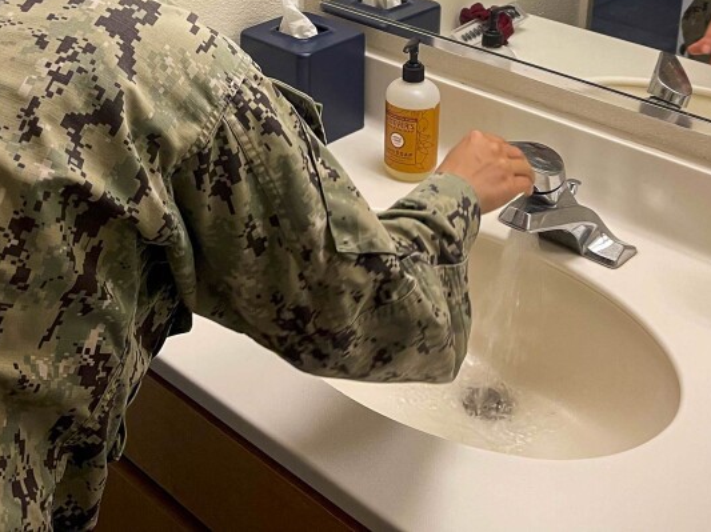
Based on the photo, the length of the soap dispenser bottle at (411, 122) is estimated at 0.16 m.
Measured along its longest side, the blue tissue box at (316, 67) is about 0.16 m.
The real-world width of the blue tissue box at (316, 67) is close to 0.10 m.
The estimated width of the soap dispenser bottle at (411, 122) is 0.06 m.
